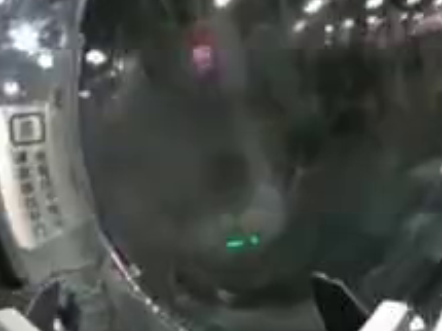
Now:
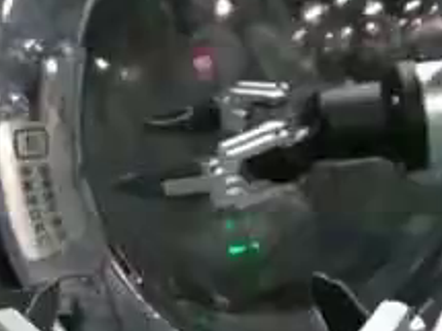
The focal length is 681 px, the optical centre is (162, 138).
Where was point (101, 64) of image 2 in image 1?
[97, 54]
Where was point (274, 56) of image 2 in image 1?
[273, 48]
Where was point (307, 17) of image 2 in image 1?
[308, 9]
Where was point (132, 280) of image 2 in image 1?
[131, 273]
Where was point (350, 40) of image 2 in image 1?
[351, 33]
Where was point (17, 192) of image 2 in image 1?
[12, 180]
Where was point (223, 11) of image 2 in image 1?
[222, 1]
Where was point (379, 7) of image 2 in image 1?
out of view
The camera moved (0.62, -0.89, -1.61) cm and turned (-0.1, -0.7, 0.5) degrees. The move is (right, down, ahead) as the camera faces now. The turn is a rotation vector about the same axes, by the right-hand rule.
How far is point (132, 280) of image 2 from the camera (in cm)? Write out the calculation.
In image 1: (131, 273)
Lens distortion: small
Without the rotation = (131, 273) rotated by (0.1, 0.7, -0.5) degrees = (141, 272)
Disparity in x = 141 − 132 = 9 px, too small to triangulate
Depth ≈ 54.0 cm
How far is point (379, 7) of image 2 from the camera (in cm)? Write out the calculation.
In image 1: out of view, so can't triangulate
Depth ≈ 62.4 cm
